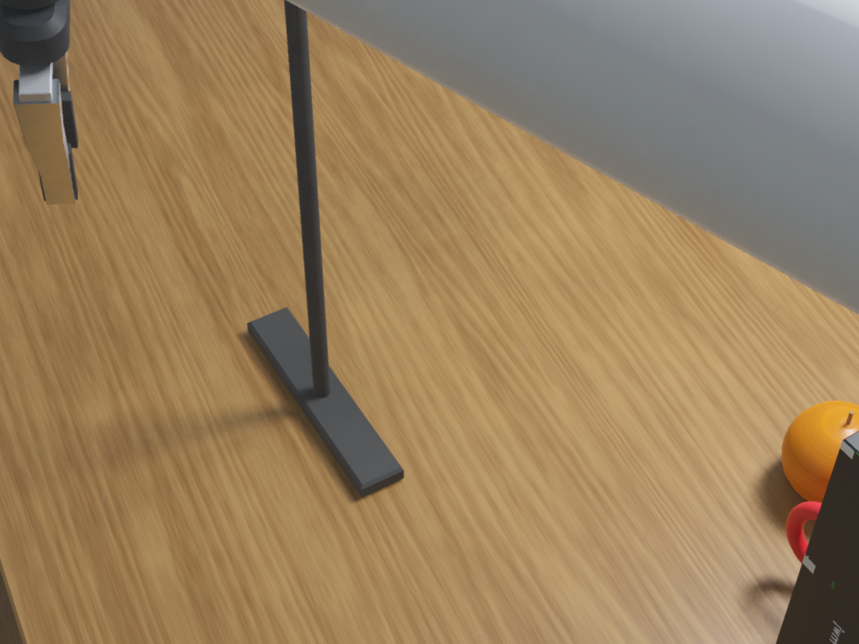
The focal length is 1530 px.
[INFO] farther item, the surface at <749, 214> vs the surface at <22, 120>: the surface at <22, 120>
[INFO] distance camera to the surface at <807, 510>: 85.3 cm
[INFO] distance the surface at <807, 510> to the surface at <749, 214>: 53.4 cm
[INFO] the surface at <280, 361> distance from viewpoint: 99.7 cm
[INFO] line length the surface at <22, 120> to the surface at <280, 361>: 30.7 cm
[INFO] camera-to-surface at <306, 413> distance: 97.5 cm
